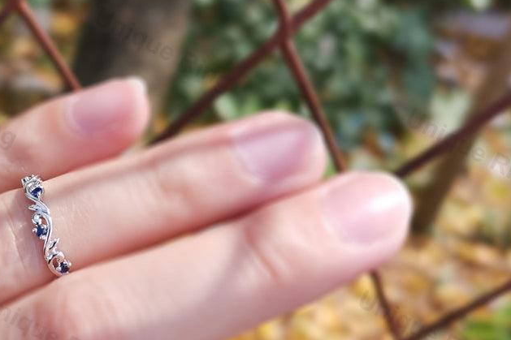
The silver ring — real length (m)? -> Approx. 0.018 metres.
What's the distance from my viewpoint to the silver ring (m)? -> Approx. 0.170 metres.
